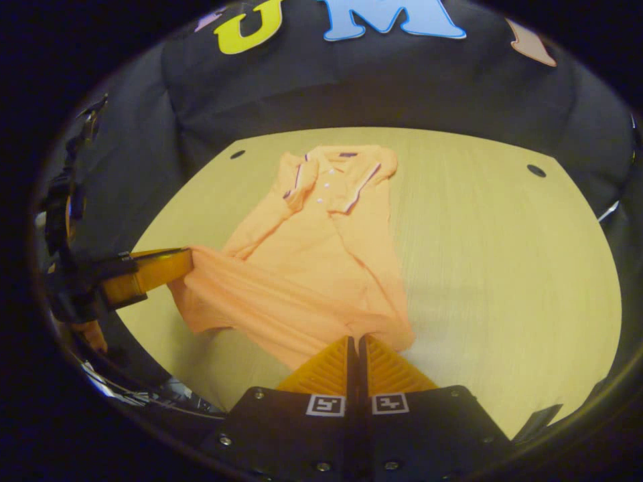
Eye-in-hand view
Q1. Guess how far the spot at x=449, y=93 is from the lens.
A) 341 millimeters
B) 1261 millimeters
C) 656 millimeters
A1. A

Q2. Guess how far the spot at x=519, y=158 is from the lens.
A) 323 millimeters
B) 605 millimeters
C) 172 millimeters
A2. A

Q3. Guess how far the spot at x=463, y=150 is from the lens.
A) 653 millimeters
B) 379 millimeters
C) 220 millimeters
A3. B

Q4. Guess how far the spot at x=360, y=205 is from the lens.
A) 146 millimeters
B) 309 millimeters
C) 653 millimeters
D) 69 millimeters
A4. B

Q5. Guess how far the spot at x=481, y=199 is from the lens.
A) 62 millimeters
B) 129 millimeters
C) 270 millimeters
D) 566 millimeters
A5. C

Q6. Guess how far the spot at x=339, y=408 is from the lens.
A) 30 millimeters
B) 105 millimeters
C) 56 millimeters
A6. C

